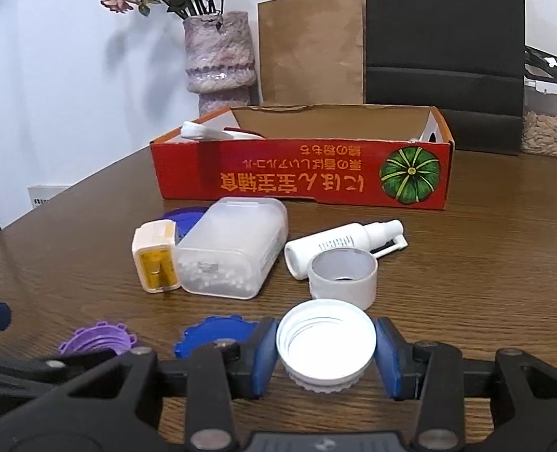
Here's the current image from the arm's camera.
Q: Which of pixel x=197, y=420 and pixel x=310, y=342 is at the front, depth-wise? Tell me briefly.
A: Going with pixel x=197, y=420.
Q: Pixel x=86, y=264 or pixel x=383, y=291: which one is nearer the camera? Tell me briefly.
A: Pixel x=383, y=291 is in front.
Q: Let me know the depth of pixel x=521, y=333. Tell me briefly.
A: The depth is 20.3 centimetres.
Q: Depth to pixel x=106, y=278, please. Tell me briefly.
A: Somewhere near 31.2 centimetres.
